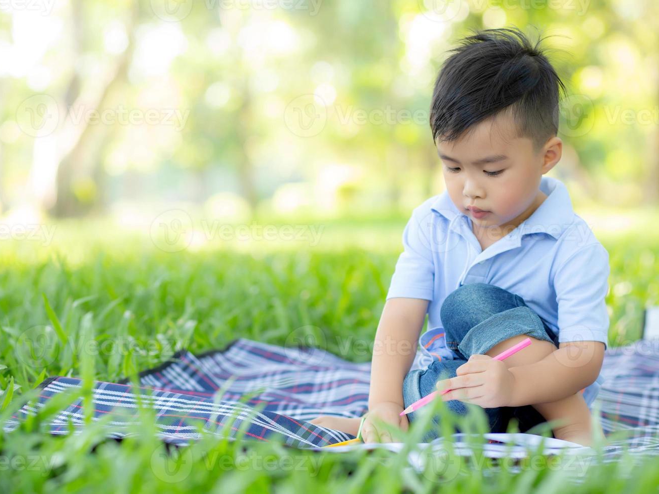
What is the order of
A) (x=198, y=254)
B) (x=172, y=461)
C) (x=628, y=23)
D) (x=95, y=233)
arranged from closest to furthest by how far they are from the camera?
(x=172, y=461) → (x=198, y=254) → (x=95, y=233) → (x=628, y=23)

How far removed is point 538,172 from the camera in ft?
4.44

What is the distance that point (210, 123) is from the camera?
15711mm

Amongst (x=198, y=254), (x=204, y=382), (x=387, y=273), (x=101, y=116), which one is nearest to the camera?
(x=204, y=382)

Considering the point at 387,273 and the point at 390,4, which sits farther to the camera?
the point at 390,4

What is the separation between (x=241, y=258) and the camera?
346 cm

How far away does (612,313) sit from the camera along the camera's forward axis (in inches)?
93.8

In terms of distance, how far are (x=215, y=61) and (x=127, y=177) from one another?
2213 cm

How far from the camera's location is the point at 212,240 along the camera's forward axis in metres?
4.57

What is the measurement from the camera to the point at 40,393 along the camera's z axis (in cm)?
125

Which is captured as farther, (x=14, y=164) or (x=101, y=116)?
(x=14, y=164)

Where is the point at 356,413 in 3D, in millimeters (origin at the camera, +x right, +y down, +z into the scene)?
(67, 416, 1560)

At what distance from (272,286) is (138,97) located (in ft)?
54.6

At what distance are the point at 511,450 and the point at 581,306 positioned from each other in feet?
1.76

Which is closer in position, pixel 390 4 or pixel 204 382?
pixel 204 382

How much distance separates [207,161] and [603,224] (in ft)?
48.7

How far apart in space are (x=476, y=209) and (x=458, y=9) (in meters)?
6.30

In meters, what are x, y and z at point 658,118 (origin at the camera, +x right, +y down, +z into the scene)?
(4.11, -1.61, 7.73)

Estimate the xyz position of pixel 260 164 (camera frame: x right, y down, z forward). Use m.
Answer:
(-3.24, -3.93, 29.59)

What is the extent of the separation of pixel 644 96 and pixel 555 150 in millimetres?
15878

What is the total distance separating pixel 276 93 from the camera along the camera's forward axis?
15.7m

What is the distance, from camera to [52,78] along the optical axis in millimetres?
16788

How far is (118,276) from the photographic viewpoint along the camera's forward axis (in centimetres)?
258
